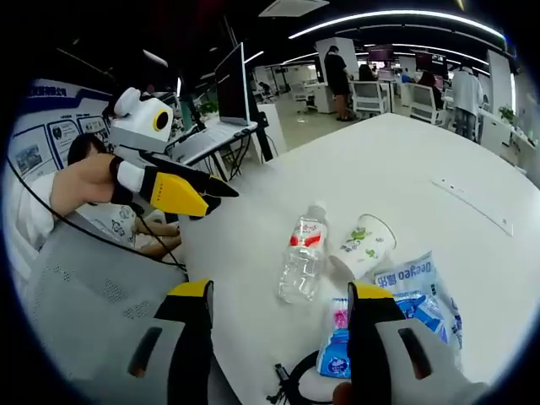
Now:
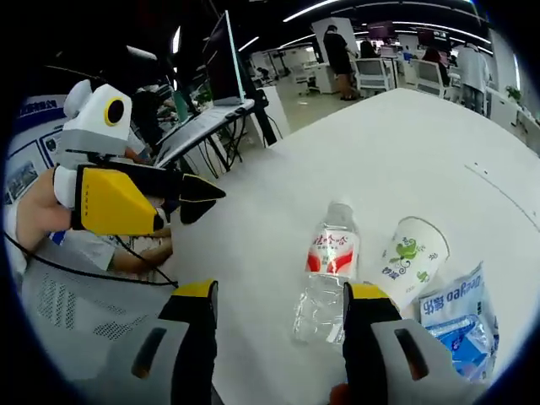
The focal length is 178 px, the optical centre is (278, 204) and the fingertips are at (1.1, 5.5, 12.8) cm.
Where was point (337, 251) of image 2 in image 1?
[309, 234]
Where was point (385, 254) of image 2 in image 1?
[344, 238]
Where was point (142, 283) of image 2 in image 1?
[155, 261]
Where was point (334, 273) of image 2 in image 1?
[307, 246]
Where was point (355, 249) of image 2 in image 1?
[323, 234]
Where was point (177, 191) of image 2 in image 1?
[204, 187]
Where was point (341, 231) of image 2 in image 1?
[313, 222]
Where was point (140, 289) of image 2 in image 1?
[154, 266]
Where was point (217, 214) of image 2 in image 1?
[219, 214]
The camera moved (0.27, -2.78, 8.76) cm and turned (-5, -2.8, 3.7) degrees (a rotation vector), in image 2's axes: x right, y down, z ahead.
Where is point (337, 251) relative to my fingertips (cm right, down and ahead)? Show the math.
In image 1: (309, 234)
Lens distortion: too large to triangulate
Estimated depth ~ 15.6 cm
Right of the camera ~ 5.5 cm
Down from the camera ~ 4.4 cm
Offset = (right, down, depth) - fingertips = (5.5, 4.4, 15.6) - (1.1, 5.5, 12.8) = (4.4, -1.1, 2.8) cm
Would the fingertips close on that exact spot? no
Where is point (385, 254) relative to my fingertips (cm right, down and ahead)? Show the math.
In image 1: (344, 238)
Lens distortion: too large to triangulate
Estimated depth ~ 14.5 cm
Right of the camera ~ 10.4 cm
Down from the camera ~ 4.8 cm
Offset = (right, down, depth) - fingertips = (10.4, 4.8, 14.5) - (1.1, 5.5, 12.8) = (9.3, -0.7, 1.7) cm
Would the fingertips close on that exact spot? no
